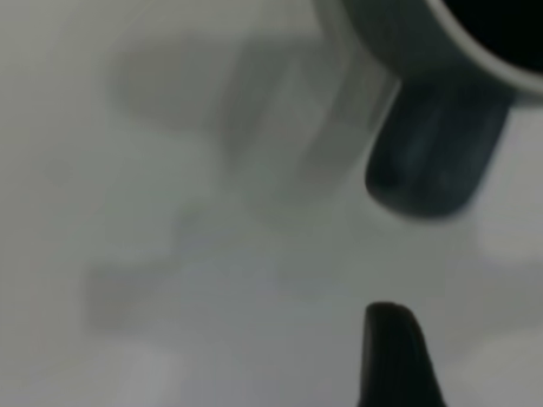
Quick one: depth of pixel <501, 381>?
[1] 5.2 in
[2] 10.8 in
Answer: 2
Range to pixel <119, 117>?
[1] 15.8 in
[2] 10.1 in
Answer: 2
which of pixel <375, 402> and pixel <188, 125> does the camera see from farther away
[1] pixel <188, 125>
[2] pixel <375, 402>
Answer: 1
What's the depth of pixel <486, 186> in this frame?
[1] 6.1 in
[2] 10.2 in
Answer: 2
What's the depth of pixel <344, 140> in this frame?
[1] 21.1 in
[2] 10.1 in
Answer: 2
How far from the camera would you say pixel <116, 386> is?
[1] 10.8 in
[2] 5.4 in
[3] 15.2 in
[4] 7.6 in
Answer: 1
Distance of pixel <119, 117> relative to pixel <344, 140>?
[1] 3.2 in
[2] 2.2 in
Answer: 1
